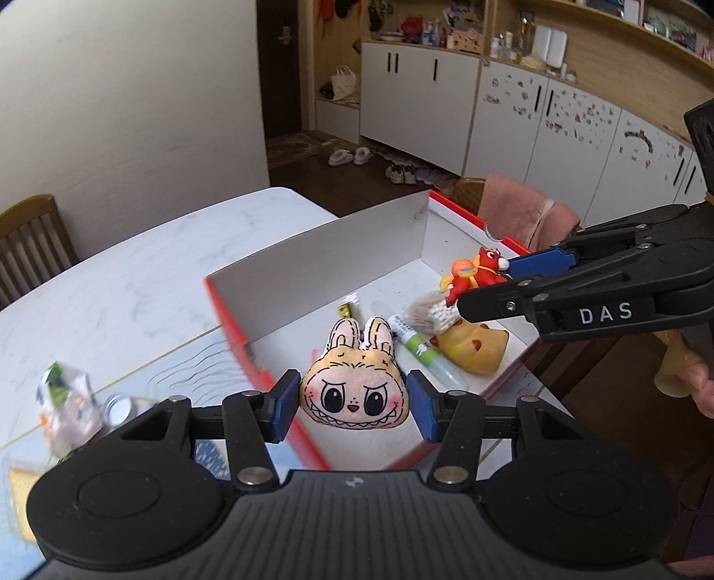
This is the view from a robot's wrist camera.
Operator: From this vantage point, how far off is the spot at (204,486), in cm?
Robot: 5.2 cm
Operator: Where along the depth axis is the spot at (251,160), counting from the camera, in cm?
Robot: 124.9 cm
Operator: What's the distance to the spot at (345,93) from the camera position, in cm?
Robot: 241.2 cm
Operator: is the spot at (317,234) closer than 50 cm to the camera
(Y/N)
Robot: Y
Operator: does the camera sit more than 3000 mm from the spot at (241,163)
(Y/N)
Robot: N
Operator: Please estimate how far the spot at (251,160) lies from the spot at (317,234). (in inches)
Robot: 44.2 in
